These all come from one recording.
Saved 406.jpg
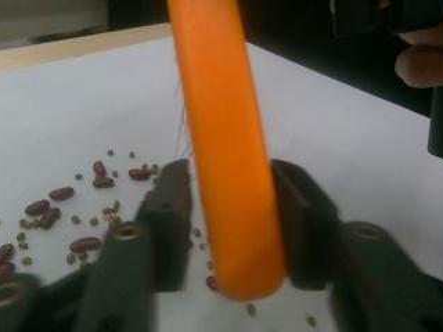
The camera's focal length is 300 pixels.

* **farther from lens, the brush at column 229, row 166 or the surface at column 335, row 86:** the surface at column 335, row 86
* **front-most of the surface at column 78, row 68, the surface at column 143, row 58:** the surface at column 78, row 68
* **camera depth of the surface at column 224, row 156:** 3.3in
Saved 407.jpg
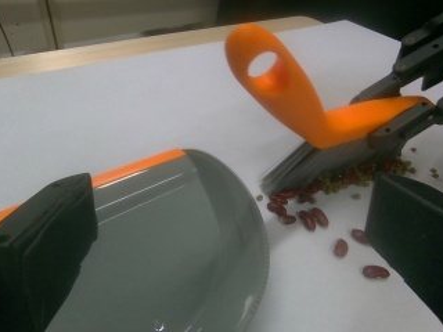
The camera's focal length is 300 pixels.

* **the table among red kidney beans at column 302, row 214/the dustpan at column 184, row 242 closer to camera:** the dustpan
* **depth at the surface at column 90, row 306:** 6.1in
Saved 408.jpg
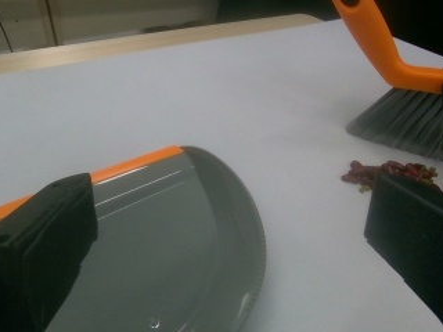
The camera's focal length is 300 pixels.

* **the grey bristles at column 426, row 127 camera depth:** 13.1in
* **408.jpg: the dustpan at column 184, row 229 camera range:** 7.7in
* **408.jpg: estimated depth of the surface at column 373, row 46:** 10.2in
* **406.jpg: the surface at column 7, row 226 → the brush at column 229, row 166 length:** 6.6in
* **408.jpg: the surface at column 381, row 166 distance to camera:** 11.0in
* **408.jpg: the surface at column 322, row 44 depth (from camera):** 19.6in
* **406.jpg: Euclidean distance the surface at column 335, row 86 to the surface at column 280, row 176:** 15.8in
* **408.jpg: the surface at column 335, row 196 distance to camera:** 9.6in
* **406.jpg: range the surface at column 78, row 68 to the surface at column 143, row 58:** 3.5in
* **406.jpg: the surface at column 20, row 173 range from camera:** 8.2in
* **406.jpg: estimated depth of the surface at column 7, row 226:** 7.0in
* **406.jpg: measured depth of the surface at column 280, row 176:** 3.6in
